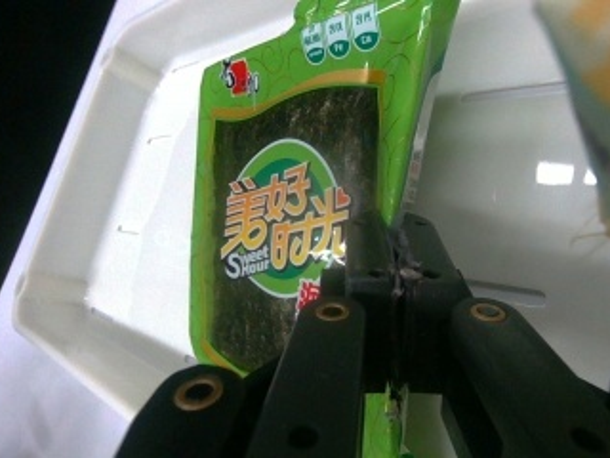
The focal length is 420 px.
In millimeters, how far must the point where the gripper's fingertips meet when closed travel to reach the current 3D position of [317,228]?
21

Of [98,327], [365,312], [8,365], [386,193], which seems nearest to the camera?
[365,312]

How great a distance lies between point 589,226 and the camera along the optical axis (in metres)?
0.104

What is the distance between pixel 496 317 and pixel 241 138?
125 mm

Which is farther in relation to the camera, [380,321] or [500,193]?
[500,193]

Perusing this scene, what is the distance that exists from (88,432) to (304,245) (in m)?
0.201

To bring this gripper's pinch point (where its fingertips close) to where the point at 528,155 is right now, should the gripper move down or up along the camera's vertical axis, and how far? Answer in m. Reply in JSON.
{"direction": "up", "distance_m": 0.029}

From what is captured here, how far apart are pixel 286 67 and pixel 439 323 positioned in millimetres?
110

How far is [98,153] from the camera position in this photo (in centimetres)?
29.5

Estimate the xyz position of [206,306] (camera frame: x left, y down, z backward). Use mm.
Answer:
(39, 31, -170)

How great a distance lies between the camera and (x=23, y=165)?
510 millimetres

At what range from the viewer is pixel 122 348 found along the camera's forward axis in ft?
0.761

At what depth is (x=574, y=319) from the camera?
0.101 meters

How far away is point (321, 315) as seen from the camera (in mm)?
73

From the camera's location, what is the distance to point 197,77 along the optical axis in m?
0.277

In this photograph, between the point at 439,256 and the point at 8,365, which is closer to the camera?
the point at 439,256

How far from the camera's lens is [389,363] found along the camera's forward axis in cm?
8.1

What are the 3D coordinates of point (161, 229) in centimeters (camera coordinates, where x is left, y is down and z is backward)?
(8.4, 0.1, -25.3)

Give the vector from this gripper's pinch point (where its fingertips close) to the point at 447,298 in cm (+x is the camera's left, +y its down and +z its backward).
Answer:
(-0.6, 0.6, 3.7)

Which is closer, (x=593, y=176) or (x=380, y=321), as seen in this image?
(x=380, y=321)

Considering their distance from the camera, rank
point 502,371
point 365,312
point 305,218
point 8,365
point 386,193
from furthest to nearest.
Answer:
point 8,365, point 305,218, point 386,193, point 365,312, point 502,371

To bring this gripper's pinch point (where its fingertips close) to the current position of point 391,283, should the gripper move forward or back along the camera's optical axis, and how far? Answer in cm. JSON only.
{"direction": "back", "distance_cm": 3.3}

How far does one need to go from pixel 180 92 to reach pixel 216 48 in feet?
0.140

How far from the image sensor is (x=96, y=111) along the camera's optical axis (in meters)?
0.293

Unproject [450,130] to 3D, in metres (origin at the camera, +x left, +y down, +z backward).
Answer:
(-0.051, -0.035, -0.141)

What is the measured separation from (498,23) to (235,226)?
12.0cm

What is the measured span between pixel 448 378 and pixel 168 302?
184 millimetres
